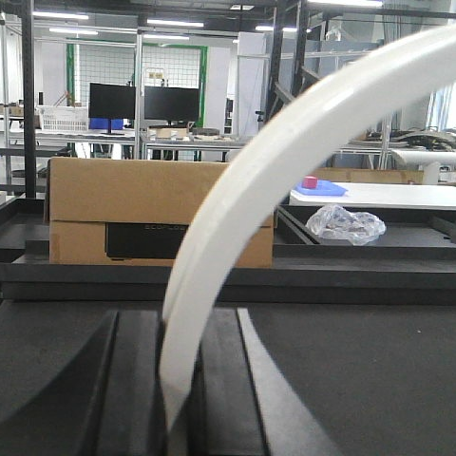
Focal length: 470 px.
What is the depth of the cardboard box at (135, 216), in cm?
94.5
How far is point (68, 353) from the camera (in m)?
0.76
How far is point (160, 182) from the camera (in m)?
0.93
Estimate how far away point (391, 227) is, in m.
1.87
